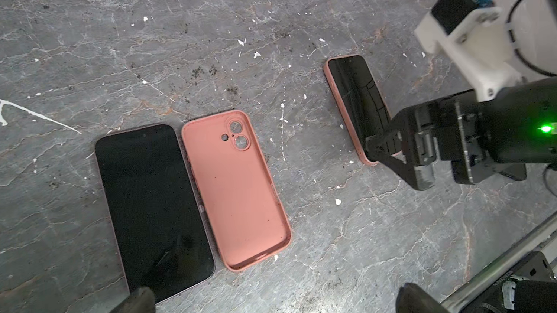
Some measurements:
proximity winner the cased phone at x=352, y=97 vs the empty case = the empty case
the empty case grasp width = 7.7 cm
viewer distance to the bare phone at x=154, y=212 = 23.0 cm
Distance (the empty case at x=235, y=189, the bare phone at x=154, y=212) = 7.9 cm
